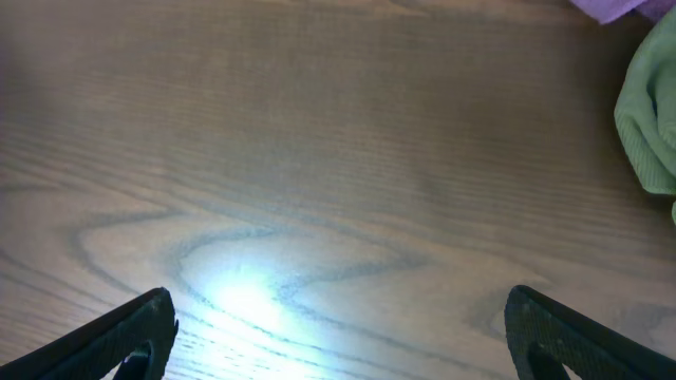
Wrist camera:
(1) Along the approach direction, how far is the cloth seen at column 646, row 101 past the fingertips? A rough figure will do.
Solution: approximately 6 inches
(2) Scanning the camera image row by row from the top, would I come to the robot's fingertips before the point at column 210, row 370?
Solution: yes
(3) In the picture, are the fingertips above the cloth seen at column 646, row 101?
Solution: no
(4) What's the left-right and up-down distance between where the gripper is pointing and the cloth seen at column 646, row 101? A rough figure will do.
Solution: right 8 inches; up 1 inch
